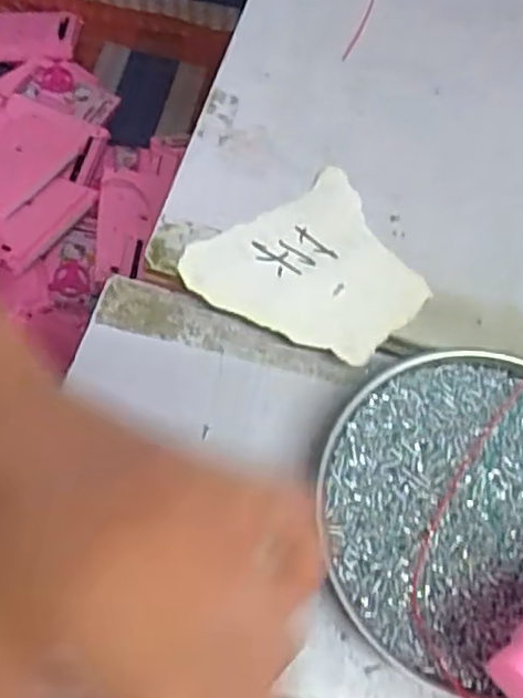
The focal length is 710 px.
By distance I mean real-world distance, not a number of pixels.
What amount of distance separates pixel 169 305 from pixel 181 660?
204mm

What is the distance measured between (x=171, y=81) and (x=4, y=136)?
37.6 cm

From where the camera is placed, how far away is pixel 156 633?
0.16m

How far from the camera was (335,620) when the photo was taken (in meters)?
0.30

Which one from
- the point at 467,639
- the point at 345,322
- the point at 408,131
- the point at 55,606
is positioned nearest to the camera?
the point at 55,606

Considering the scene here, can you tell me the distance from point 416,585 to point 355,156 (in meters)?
0.21

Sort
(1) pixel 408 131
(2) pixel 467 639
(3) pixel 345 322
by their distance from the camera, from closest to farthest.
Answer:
(2) pixel 467 639
(3) pixel 345 322
(1) pixel 408 131

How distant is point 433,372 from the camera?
0.32 meters

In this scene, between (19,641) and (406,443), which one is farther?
(406,443)

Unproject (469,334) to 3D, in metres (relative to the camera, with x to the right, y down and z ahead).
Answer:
(0.096, -0.007, 0.331)

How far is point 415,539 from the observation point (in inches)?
11.75

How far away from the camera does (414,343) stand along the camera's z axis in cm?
32.7

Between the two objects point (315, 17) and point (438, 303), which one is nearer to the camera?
point (438, 303)

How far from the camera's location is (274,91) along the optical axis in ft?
1.24

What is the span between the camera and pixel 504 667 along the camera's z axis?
22.8cm

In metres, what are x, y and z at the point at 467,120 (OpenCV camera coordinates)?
(0.109, -0.122, 0.376)

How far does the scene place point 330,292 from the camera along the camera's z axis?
330 millimetres

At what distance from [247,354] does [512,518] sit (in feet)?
0.44

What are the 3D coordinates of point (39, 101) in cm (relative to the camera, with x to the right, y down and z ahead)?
(-35.1, -39.2, 110.9)

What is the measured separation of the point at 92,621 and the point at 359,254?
22.9 centimetres

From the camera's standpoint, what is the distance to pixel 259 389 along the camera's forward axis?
1.083ft

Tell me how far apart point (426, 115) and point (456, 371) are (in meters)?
0.15

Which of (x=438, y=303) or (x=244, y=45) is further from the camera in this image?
(x=244, y=45)
